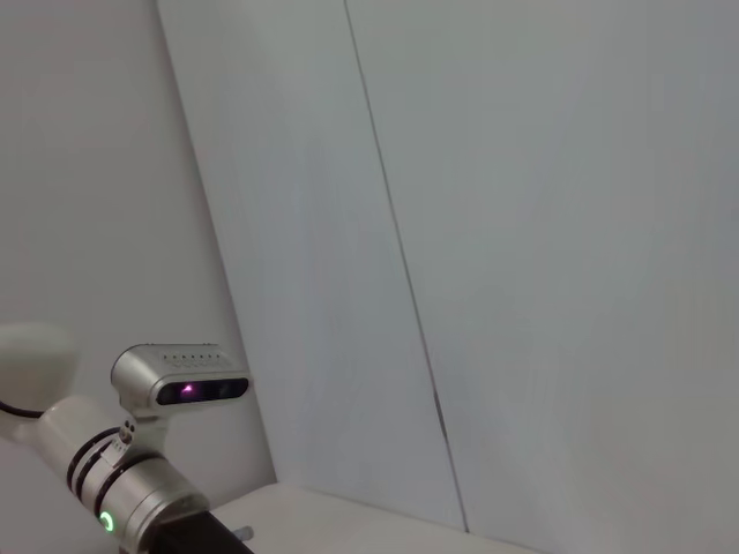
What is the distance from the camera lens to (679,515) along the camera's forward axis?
49.0cm

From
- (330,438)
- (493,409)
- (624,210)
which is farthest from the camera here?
(330,438)

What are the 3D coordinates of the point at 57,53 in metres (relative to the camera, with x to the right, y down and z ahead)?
(-0.415, -0.292, 0.913)

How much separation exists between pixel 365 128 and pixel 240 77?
263 mm

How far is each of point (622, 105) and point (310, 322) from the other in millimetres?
476

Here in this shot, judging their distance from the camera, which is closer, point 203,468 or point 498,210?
point 498,210

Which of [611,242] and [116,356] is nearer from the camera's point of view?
[611,242]

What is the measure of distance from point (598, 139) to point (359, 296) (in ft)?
1.096

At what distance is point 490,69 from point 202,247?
1.962ft

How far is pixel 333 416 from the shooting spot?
83.5cm

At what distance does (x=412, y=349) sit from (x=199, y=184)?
48.9cm

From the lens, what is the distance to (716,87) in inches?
16.17

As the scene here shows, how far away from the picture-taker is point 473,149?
1.871 ft

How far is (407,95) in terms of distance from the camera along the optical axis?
2.048 feet

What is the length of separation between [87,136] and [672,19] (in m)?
0.759

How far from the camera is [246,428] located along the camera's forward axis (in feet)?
3.399

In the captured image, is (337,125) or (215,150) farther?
(215,150)

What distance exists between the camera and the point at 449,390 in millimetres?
656

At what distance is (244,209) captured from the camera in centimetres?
92.0

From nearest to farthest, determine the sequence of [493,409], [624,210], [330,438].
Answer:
[624,210]
[493,409]
[330,438]

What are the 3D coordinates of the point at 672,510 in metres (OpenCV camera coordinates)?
(0.206, 0.162, 0.493)

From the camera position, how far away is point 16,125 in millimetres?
884

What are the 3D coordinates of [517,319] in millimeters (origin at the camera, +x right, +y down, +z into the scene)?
(114, 33, 569)
